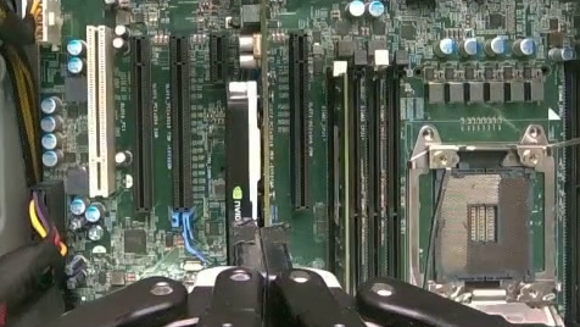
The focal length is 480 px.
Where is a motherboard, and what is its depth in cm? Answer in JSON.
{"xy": [401, 158], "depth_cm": 24.9}
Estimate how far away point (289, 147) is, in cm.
24.9
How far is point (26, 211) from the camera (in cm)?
24.7
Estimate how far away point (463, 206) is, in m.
0.248
